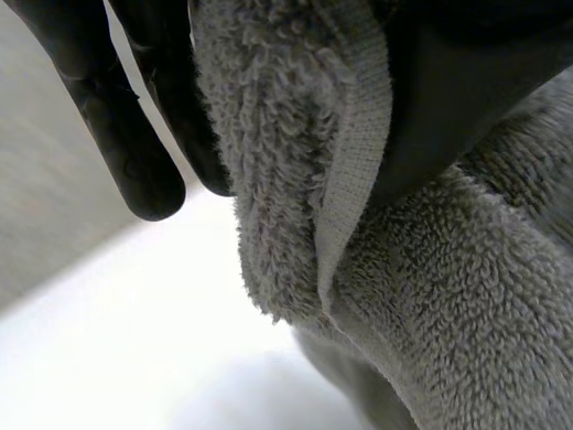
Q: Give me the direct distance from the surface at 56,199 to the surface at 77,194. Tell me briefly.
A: My estimate is 0.028 m.
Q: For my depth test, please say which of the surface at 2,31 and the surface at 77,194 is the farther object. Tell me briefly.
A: My answer is the surface at 77,194.
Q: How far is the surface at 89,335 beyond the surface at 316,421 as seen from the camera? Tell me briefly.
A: Around 0.178 m, I think.
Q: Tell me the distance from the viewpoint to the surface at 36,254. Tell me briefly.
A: Maybe 0.619 m.
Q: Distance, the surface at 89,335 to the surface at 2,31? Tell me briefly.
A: The distance is about 0.398 m.
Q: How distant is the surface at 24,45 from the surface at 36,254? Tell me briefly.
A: ~0.286 m
